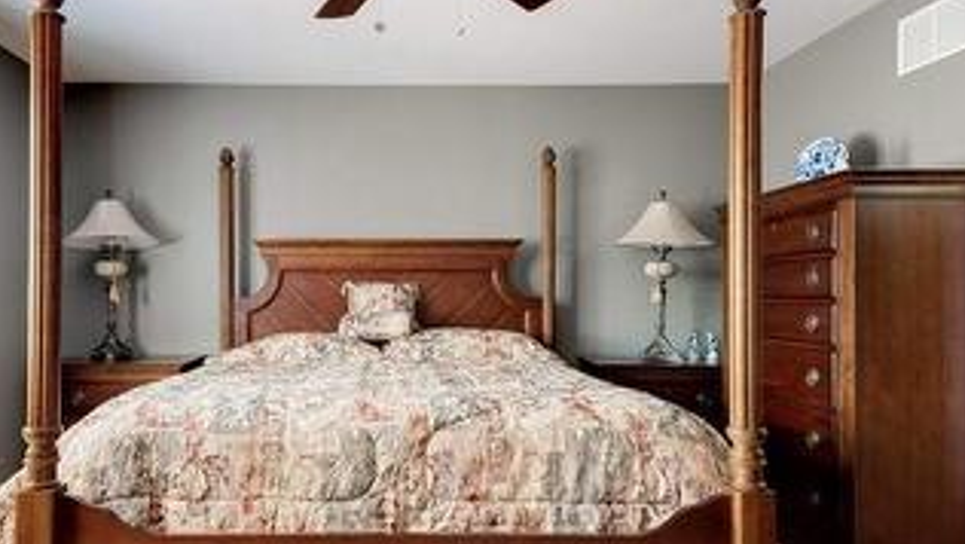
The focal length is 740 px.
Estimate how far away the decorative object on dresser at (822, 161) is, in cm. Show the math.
Edges: (793, 164), (850, 150)
Actual span: about 26.5 cm
Span in pixels = sqrt((850 - 793)^2 + (164 - 150)^2) = 59 px
Distance from the camera = focal length * actual span / span in pixels = 740 * 26.5 / 59 = 332.4 cm
